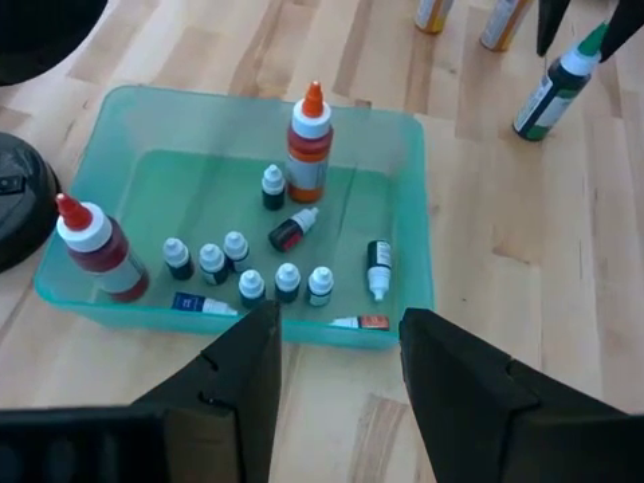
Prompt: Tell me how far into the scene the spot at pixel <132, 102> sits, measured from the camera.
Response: Estimated at 35 cm.

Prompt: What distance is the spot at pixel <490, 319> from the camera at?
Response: Depth: 35 cm.

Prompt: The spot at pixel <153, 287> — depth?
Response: Around 33 cm.

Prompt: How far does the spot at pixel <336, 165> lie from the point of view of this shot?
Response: The spot at pixel <336, 165> sits about 41 cm away.

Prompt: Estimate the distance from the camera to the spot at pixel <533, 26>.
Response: 53 cm or so.

